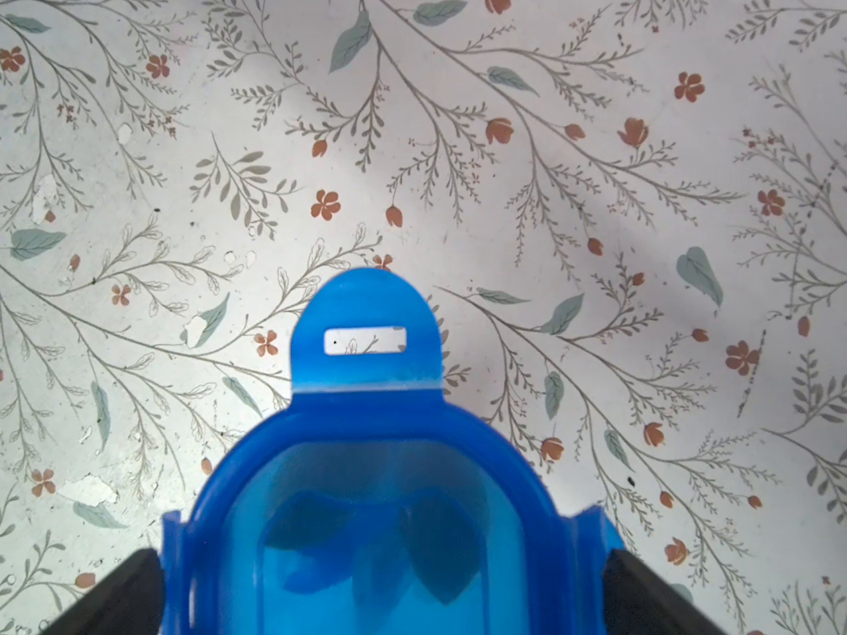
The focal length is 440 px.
Distance from the claw tips to the lid is estimated at 0.005 meters.
